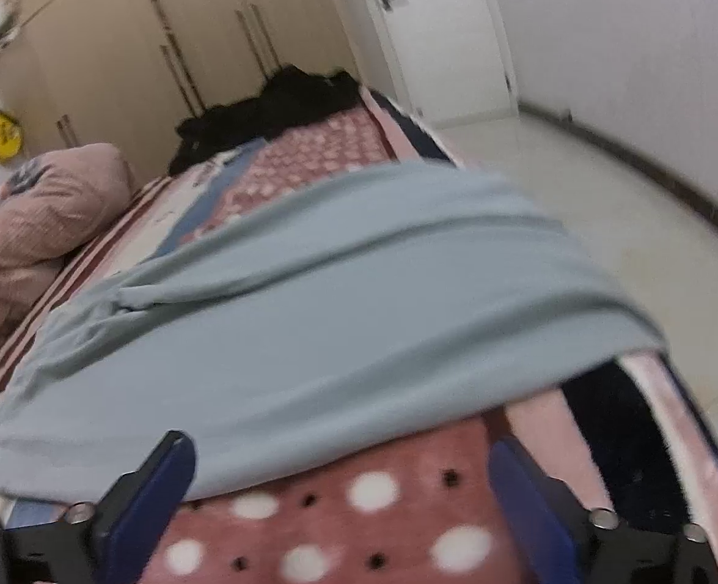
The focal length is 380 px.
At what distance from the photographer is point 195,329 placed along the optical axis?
0.276 metres

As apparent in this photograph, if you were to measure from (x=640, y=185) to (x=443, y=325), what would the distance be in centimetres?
167.1

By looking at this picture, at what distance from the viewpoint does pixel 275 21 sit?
1.548 metres

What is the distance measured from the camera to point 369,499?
132mm

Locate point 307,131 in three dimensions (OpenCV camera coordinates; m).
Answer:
(-0.112, -0.369, 0.802)

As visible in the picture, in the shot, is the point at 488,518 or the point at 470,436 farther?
the point at 470,436

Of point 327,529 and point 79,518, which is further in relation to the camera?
point 327,529

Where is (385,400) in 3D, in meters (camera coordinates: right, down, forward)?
(0.013, 0.049, 0.168)

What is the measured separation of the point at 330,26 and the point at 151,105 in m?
1.048

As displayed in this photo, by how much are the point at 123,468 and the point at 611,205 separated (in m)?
1.575

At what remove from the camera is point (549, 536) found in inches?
2.47

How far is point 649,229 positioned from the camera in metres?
1.028

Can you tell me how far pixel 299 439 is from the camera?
0.162m

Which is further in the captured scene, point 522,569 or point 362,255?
point 362,255

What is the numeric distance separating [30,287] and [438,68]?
102.58 inches

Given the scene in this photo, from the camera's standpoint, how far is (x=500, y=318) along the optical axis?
7.58 inches

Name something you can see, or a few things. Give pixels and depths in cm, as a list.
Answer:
- plush blanket [324, 576]: 10.9 cm
- pink quilt [24, 234]: 64.6 cm

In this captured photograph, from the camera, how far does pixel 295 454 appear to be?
6.12 inches
